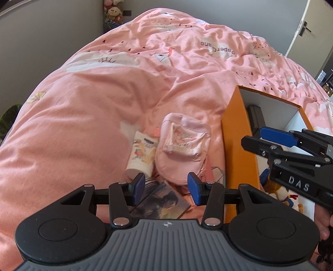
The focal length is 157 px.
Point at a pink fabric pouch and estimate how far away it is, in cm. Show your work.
Position in the image: (183, 146)
Edges: (157, 145), (207, 154)
Size in the image = sqrt((207 - 157)^2 + (154 - 145)^2) = 51 px
Actual size ≈ 8.2 cm
Depth = focal length * actual size / size in the image = 157 * 8.2 / 51 = 25.2 cm
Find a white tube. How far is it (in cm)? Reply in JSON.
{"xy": [142, 155], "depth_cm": 25.2}
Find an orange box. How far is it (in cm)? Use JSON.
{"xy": [236, 133], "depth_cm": 27.1}
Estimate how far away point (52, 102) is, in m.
0.185
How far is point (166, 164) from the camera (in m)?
0.237
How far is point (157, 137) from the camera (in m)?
0.319
